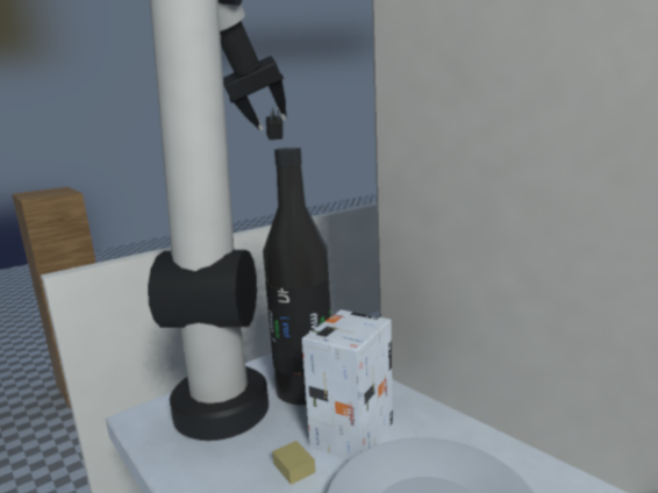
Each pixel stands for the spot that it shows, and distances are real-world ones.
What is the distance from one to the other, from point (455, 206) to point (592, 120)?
0.506 feet

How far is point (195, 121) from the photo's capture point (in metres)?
0.50

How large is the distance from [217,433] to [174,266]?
18.6 cm

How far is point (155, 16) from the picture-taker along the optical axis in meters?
0.50

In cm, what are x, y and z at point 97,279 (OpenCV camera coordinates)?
(-33.8, 4.9, 74.3)

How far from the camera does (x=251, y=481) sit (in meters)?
0.49

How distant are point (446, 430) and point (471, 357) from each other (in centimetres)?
8.4

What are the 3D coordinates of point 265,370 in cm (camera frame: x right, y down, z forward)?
(-8.7, 17.0, 69.5)

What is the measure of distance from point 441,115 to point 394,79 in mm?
72

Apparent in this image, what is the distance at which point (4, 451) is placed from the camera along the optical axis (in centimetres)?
189.3

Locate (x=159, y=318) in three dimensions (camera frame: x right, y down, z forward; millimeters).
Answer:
(-177, 75, 533)

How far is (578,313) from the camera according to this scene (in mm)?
449

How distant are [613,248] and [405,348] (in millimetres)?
281

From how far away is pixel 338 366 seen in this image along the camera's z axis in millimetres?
485

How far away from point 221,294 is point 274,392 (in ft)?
0.62

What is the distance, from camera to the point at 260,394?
22.77 inches

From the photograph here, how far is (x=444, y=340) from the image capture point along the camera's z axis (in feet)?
1.88

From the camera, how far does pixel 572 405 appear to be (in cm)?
47.3
